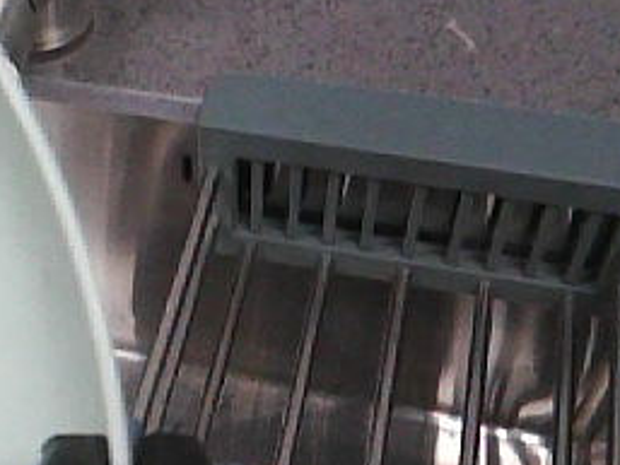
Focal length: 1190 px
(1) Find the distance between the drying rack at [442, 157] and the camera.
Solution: 47.7 centimeters
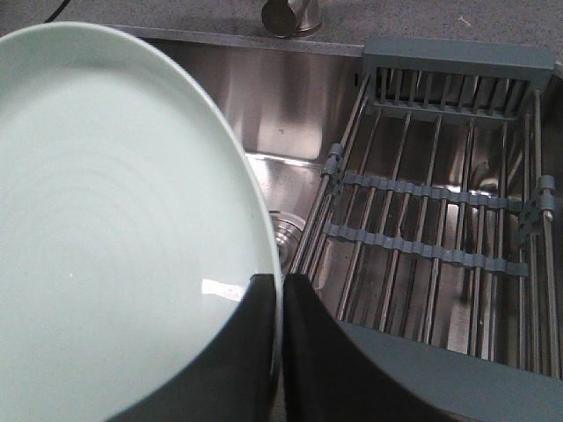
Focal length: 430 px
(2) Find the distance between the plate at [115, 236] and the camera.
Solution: 16.5 centimeters
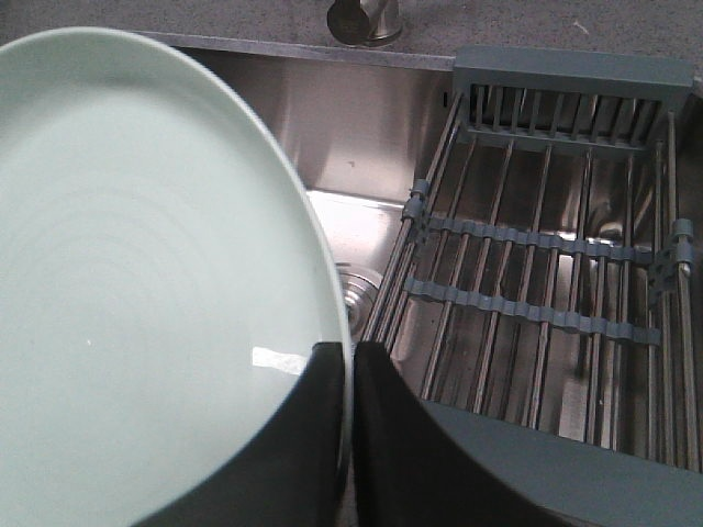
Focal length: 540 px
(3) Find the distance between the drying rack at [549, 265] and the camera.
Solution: 46.6 centimeters
